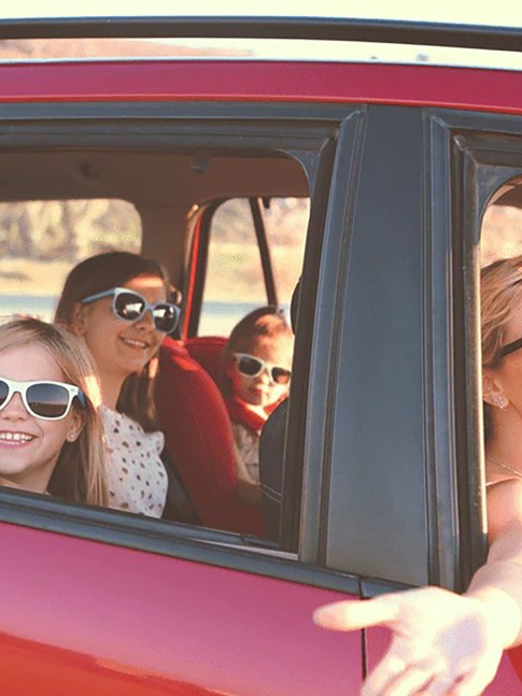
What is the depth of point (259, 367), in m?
3.941
